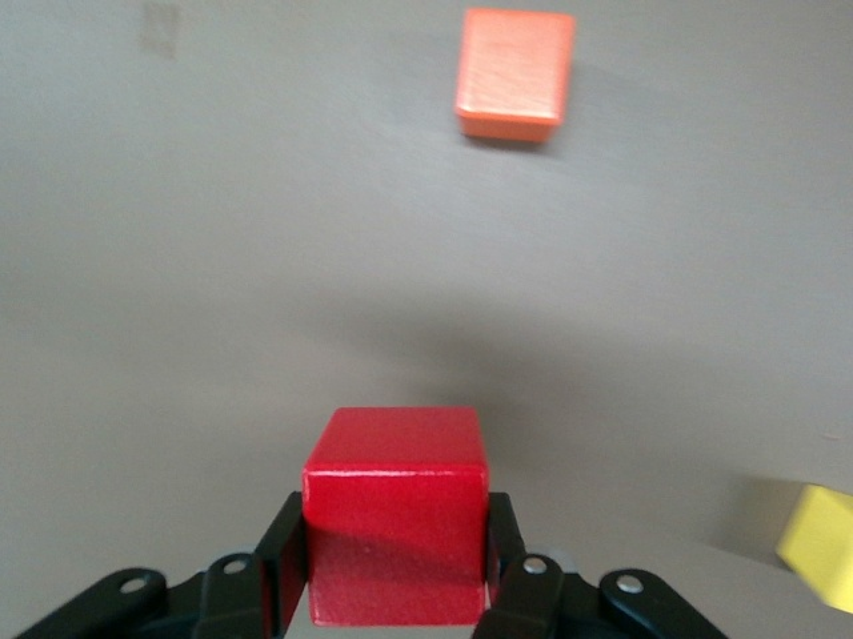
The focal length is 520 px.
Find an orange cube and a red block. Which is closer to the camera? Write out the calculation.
Orange cube: at (516, 52), depth ≈ 24.0 cm
Red block: at (395, 478), depth ≈ 13.3 cm
Comparison: 13.3 < 24.0
Closer to the camera: red block
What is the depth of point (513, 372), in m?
0.317
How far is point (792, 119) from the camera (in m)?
0.278
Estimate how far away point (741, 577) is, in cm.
32.4
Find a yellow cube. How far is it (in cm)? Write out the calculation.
Pixel: (816, 546)
Opposite edges: (815, 486), (815, 590)
Size in pixels = 590 - 486 = 104 px
True size ≈ 5.8 cm
Depth = focal length * true size / size in pixels = 520 * 5.8 / 104 = 29.0 cm
